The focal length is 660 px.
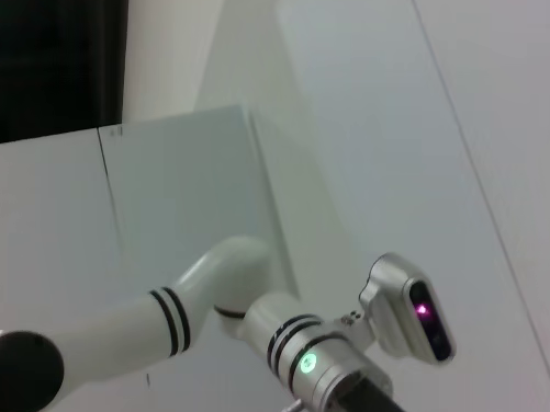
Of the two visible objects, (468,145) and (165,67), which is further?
(165,67)

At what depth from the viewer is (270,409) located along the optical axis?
5.094 ft

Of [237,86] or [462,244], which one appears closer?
[462,244]

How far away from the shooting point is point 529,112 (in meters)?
0.710

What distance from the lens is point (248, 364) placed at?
1.578m

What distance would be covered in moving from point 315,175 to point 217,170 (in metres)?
0.388

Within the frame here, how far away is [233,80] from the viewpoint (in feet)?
6.103

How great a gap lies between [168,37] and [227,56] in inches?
30.98

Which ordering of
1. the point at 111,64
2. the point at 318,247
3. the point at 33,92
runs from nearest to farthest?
1. the point at 318,247
2. the point at 111,64
3. the point at 33,92

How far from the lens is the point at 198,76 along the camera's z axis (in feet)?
7.318

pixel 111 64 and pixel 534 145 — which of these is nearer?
pixel 534 145

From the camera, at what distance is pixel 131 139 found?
1.712 metres

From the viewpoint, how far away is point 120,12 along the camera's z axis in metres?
3.586

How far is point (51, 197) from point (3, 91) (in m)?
3.539

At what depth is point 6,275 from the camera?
1.568 metres

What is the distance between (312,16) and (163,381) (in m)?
0.896

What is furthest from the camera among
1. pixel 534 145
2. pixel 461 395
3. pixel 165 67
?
pixel 165 67

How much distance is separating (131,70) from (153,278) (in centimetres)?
229.0

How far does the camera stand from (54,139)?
168.7 centimetres

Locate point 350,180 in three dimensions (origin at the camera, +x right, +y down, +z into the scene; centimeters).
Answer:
(12.5, -4.3, 110.5)

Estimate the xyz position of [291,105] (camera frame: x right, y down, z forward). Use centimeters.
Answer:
(3.6, -22.2, 147.5)

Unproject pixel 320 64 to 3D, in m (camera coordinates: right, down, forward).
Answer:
(0.077, -0.244, 1.150)

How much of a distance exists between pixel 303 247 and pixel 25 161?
0.732 metres
